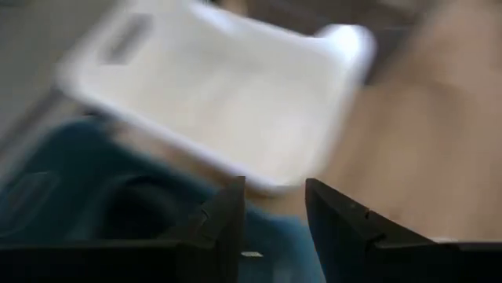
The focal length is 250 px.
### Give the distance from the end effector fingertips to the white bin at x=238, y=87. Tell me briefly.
Distance is 7.1 inches.

